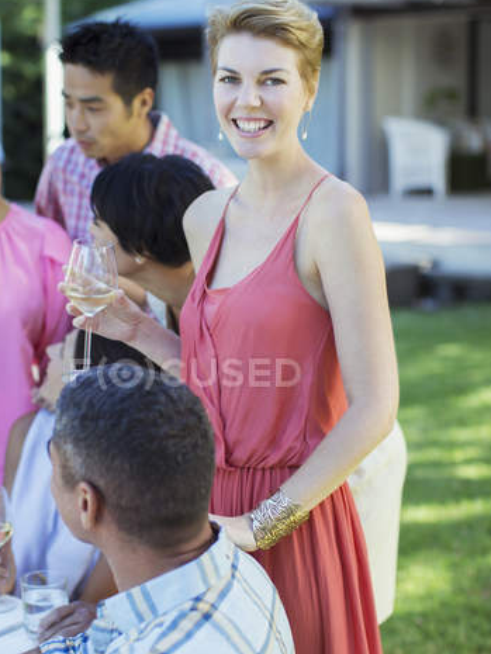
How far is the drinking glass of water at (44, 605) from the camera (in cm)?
235.4
